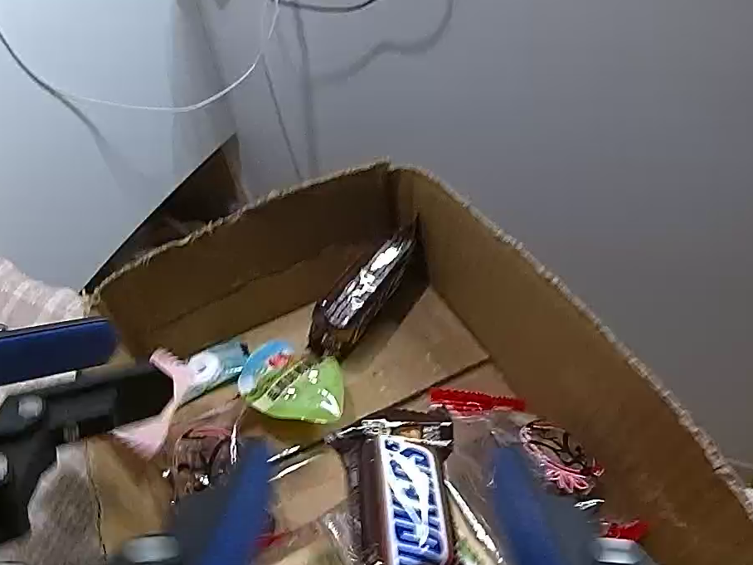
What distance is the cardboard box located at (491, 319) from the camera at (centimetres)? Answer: 22.0 cm.
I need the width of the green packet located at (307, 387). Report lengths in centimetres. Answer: 3.6 cm.
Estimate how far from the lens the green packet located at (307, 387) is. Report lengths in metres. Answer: 0.205 m.
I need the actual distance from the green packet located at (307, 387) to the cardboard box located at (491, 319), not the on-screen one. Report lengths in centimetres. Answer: 8.4 cm.
